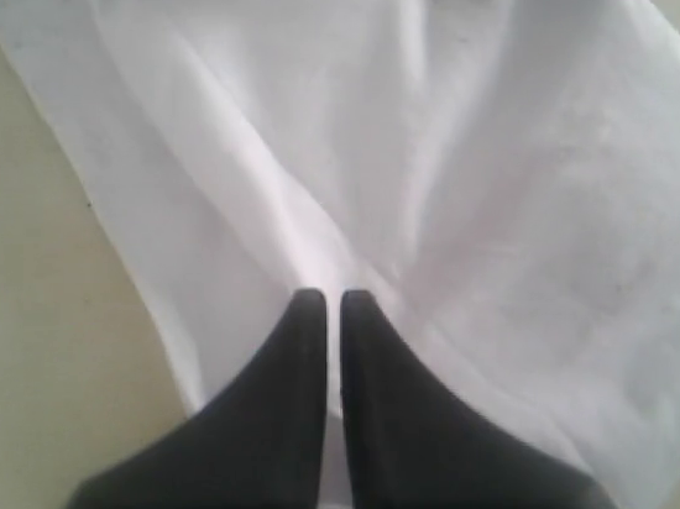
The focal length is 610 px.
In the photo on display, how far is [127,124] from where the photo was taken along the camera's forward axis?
236 millimetres

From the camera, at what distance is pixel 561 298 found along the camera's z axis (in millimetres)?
251

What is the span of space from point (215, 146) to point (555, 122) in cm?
14.5

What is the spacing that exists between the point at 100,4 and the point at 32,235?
95mm

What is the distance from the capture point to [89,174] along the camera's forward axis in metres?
0.230

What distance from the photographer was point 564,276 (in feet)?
0.827

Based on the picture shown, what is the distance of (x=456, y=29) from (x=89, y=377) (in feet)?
0.661

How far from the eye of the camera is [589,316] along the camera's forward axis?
25.2 centimetres

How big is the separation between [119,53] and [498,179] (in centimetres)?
16.2

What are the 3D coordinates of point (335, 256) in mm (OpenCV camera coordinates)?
(-2, 1, 238)

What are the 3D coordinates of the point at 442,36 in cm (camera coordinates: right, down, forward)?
(4.4, -9.4, 25.7)

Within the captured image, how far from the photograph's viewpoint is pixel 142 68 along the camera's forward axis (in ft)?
0.773

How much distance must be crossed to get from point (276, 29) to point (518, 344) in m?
0.161

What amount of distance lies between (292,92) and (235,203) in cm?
5.2

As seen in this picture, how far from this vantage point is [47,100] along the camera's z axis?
9.09 inches

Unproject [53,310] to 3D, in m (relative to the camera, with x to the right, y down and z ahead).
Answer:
(-0.102, 0.020, 0.219)

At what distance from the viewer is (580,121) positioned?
0.864ft

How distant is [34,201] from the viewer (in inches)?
8.81
